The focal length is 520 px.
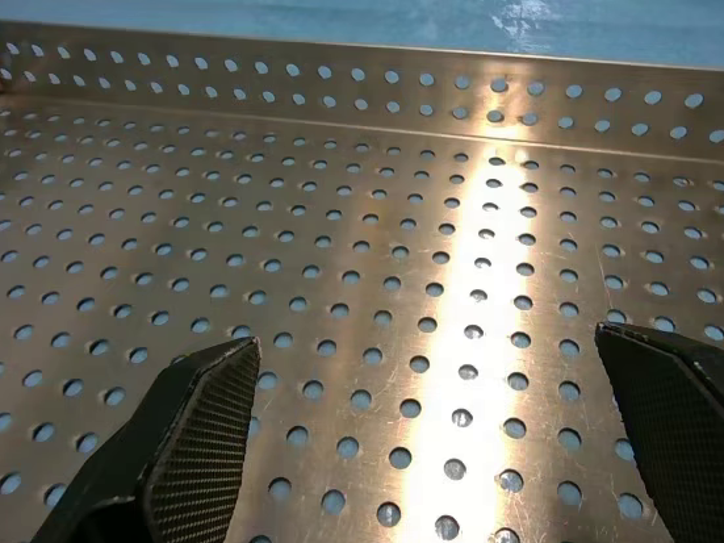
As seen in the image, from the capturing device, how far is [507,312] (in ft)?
0.582

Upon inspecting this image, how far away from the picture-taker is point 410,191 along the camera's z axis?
219 mm

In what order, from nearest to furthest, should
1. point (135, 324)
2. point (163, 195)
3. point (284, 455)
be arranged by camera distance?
point (284, 455), point (135, 324), point (163, 195)

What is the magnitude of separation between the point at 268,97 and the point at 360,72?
0.050 m

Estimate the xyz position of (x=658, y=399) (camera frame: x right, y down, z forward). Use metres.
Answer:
(0.048, 0.020, 0.080)

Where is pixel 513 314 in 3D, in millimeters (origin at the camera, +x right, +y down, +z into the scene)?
(52, 15, 176)

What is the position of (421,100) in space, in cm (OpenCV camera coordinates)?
(2.7, -7.8, 23.5)

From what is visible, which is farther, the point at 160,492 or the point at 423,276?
the point at 423,276

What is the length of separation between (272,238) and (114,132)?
12.4cm

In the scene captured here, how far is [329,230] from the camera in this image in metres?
0.209

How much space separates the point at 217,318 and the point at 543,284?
0.117 metres

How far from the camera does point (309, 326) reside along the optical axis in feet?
0.589

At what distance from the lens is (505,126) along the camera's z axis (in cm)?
23.1

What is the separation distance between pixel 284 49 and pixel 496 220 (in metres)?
0.126

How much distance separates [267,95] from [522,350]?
0.576ft

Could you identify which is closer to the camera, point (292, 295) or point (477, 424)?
point (477, 424)

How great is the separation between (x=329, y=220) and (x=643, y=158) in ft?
0.460

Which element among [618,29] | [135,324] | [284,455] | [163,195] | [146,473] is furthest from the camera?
[618,29]

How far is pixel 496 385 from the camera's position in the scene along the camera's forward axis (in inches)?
6.28

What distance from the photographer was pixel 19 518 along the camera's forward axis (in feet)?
0.486

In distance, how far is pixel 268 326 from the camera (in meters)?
0.182

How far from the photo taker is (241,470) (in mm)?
92

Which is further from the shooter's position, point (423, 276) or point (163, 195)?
point (163, 195)
